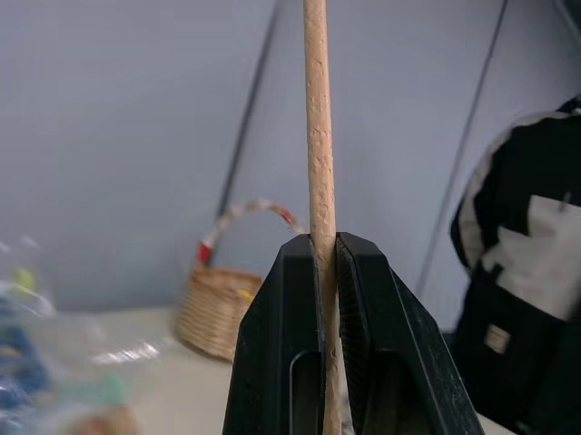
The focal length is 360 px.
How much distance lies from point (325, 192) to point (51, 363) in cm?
37.2

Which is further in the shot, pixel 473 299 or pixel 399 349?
pixel 473 299

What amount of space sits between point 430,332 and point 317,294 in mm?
22

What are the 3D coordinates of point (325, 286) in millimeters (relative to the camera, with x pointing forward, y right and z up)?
(91, 10, -17)

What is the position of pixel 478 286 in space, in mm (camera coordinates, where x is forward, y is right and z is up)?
(788, 425, -149)

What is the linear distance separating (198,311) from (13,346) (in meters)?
0.268

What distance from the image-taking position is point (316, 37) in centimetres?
10.0

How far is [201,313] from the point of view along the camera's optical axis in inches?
22.32

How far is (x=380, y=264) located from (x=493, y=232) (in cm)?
83.4

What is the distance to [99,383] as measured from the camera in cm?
35.7

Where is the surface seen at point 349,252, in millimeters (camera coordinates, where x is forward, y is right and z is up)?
(82, 14, -7)

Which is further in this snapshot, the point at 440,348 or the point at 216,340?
the point at 216,340

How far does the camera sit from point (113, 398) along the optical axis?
356 millimetres

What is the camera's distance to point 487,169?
825 millimetres

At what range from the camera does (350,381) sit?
7.1cm

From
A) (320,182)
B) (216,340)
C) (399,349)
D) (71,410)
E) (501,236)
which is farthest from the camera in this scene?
(501,236)

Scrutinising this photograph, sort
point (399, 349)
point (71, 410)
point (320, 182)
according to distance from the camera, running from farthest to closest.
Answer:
point (71, 410), point (320, 182), point (399, 349)

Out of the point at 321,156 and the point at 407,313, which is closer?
the point at 407,313

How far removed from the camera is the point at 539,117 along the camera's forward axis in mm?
825

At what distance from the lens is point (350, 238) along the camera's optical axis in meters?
0.088

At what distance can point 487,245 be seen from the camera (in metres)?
0.793

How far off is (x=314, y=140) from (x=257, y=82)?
876 mm
